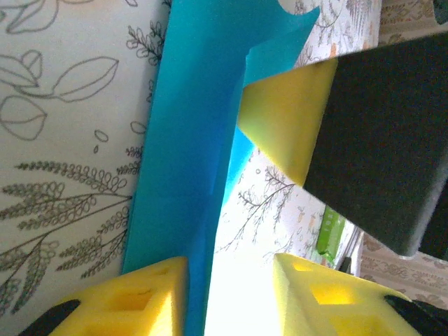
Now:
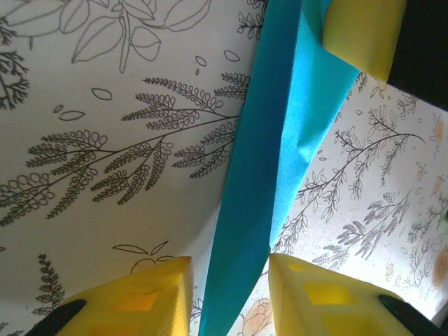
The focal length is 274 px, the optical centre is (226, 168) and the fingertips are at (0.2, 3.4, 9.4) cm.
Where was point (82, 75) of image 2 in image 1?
out of view
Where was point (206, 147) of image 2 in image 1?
[104, 236]
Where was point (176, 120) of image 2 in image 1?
[65, 212]
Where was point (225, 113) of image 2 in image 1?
[128, 192]
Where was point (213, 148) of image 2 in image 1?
[112, 236]
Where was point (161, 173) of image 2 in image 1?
[39, 284]
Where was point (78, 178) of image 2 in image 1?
out of view
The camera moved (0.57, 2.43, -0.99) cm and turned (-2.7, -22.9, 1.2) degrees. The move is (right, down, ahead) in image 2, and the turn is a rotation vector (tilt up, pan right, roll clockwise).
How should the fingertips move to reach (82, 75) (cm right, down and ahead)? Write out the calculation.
Match in image 1: out of view, so can't triangulate
Depth by eye ~ 7.5 cm
Right of the camera = (x - centre x) * depth / focal length = (82 - 226) * 7.5 / 274 = -3.9 cm
Down from the camera = (y - centre y) * depth / focal length = (75 - 168) * 7.5 / 274 = -2.5 cm
From the fingertips = (right, down, depth) - fingertips = (-3.9, -2.5, 7.5) - (0.2, 3.4, 9.4) = (-4.1, -5.9, -1.9) cm
Between the fingers? no
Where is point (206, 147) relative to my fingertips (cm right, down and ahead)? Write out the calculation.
Match in image 1: (104, 236)
Lens distortion: small
Without the rotation = (104, 236) rotated by (2.7, 22.9, -1.2) degrees = (222, 218)
Parallax in y = 218 - 147 = 71 px
Pixels from centre = 218 - 168 = 50 px
Depth = (focal length * move down - pixels from centre * move ahead) / parallax = (274 * 2.43 - 50 * (-0.99)) / 71 = (665.82 - (-49.5)) / 71 = 715.32 / 71 = 10.1 cm
Right of the camera = (x - centre x) * depth / focal length = (206 - 226) * 10.1 / 274 = -0.7 cm
Down from the camera = (y - centre y) * depth / focal length = (147 - 168) * 10.1 / 274 = -0.8 cm
From the fingertips = (right, down, depth) - fingertips = (-0.7, -0.8, 10.1) - (0.2, 3.4, 9.4) = (-0.9, -4.2, 0.7) cm
Between the fingers? no
